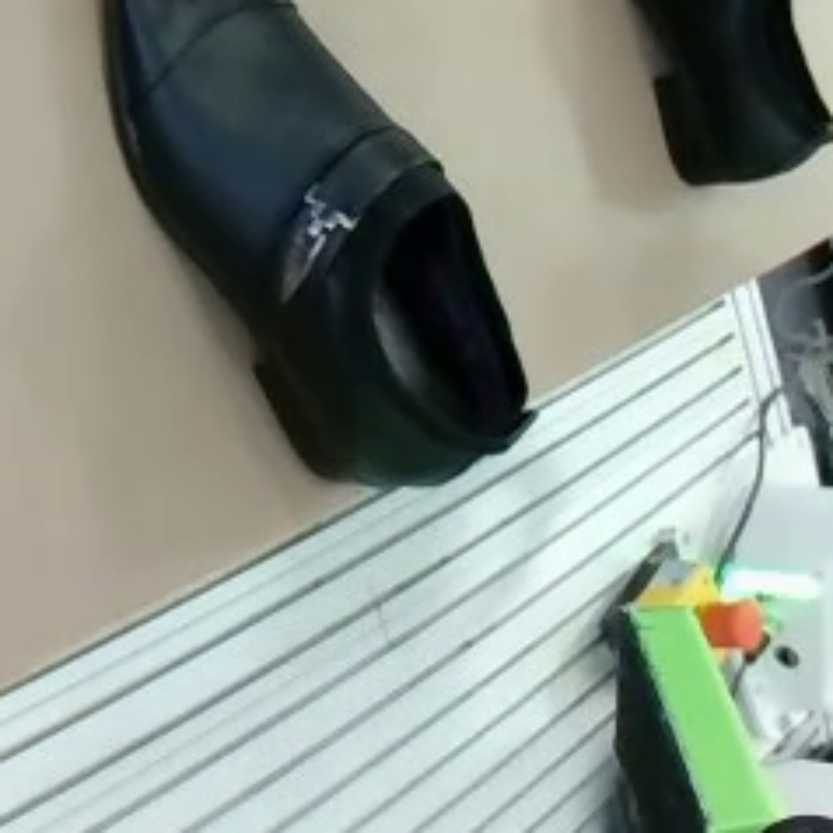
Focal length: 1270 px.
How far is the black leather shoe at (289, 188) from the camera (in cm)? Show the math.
Real span: about 9.7 cm
Endpoints: (188, 251), (394, 125)
Span in the image = sqrt((394 - 188)^2 + (251 - 125)^2) = 241 px
Depth = focal length * real span / span in the image = 1270 * 9.7 / 241 = 51.1 cm
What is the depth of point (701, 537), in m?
0.972
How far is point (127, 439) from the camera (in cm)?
50.2
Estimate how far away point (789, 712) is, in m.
0.972
